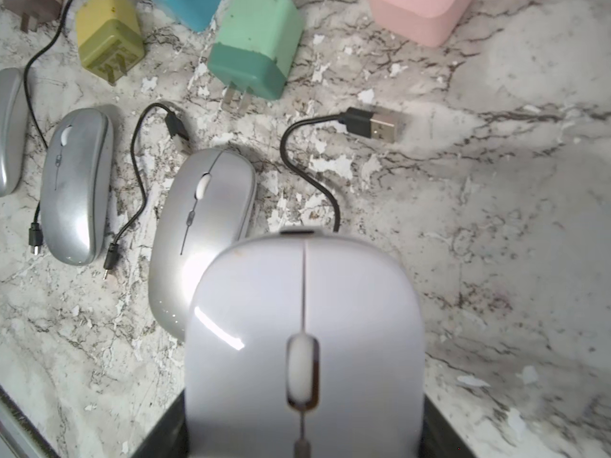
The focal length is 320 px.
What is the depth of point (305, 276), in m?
0.069
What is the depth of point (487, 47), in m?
0.150
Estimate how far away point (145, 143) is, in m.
0.233
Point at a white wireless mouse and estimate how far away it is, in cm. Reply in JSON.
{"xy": [305, 348], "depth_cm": 6.7}
